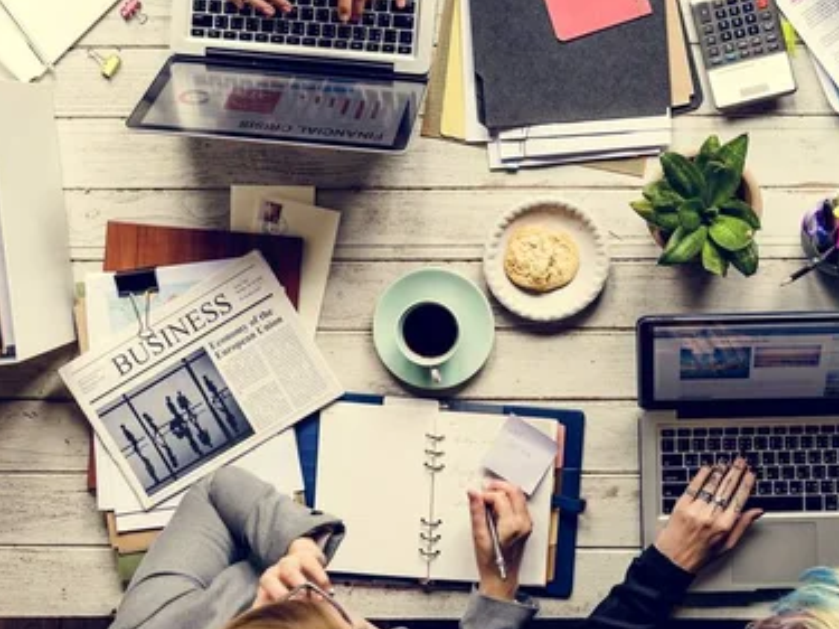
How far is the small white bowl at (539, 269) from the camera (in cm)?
153.9
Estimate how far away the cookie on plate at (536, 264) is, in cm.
152.8
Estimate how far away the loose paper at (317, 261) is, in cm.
156.3
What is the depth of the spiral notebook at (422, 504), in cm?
153.4
